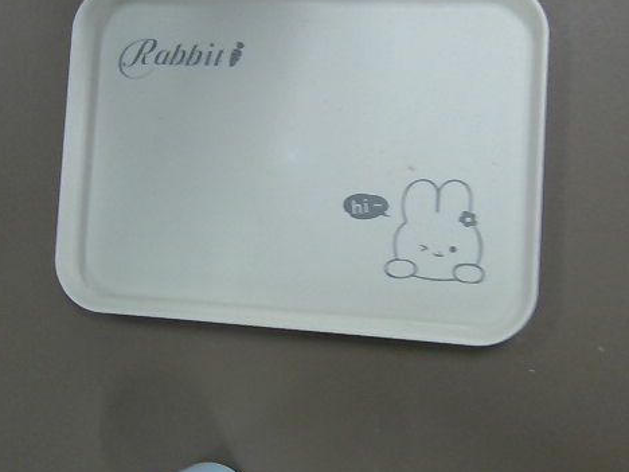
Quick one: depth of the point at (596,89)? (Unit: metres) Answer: Seen from the camera, the point at (596,89) lies at a depth of 0.37 m.
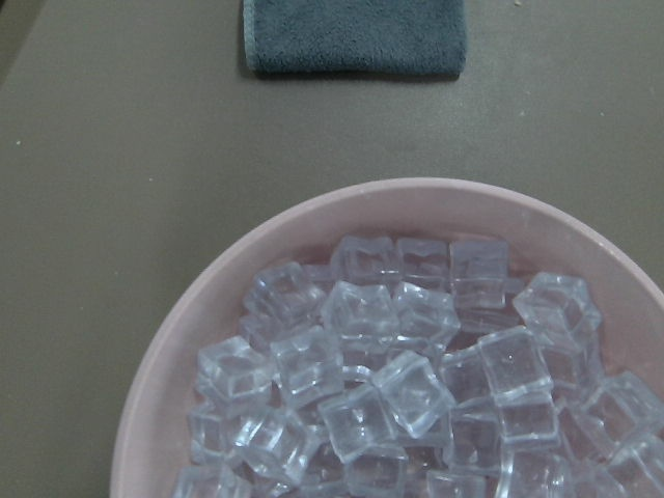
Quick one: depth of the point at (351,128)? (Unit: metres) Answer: Seen from the camera, the point at (351,128) lies at a depth of 0.27 m.
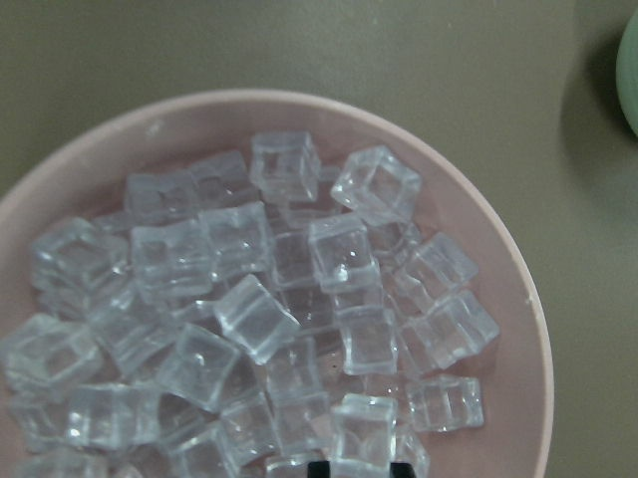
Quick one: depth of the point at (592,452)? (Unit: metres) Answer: Seen from the camera, the point at (592,452) lies at a depth of 0.29 m.
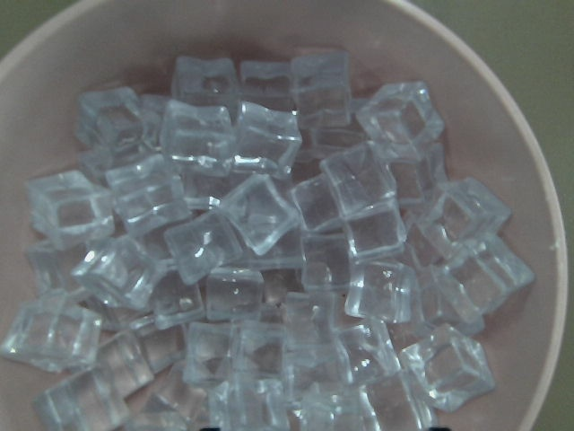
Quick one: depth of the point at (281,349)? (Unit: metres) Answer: Seen from the camera, the point at (281,349) lies at a depth of 0.18 m.
